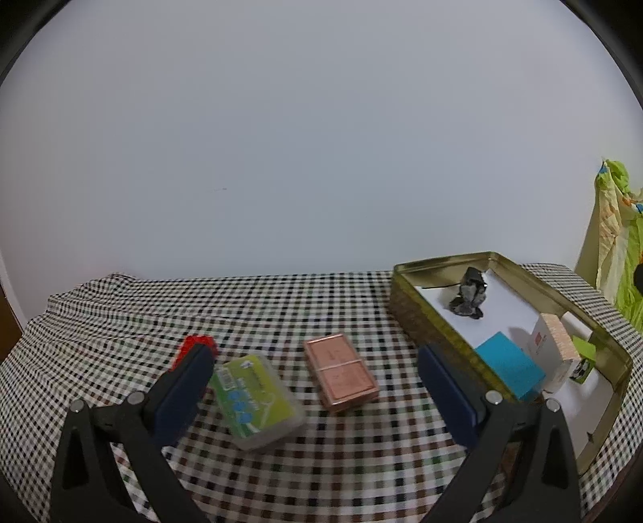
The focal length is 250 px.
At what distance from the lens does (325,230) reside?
1.150ft

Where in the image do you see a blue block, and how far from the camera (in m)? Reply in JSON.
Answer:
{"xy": [508, 364], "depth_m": 0.125}

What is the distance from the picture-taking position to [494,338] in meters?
0.152

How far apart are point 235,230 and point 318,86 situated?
240 mm

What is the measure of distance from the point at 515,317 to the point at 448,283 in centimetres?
10.7

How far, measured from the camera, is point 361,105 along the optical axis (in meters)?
0.264

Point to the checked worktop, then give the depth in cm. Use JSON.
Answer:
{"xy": [281, 305], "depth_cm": 29.5}

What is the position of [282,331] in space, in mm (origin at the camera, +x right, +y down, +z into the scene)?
(-33, 60, 253)

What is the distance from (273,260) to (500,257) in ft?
1.127

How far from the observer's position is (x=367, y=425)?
0.154 m

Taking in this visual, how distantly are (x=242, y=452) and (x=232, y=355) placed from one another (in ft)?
0.339

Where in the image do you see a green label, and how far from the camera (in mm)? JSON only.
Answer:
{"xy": [253, 398], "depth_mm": 151}

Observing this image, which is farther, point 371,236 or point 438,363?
point 371,236

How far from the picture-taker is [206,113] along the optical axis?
0.877 feet

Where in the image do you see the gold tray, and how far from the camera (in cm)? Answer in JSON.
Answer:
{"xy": [406, 305], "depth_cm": 23.3}

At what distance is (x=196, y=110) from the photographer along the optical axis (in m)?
0.264

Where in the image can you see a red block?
(193, 340)

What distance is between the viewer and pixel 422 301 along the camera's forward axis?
204mm

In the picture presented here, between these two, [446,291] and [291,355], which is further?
[446,291]

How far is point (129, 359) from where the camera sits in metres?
0.202

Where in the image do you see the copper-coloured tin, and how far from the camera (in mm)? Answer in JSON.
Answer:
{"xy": [341, 372], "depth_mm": 180}

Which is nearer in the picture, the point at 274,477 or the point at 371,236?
the point at 274,477

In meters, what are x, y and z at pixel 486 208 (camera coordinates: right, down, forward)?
(0.289, -0.110, 0.322)
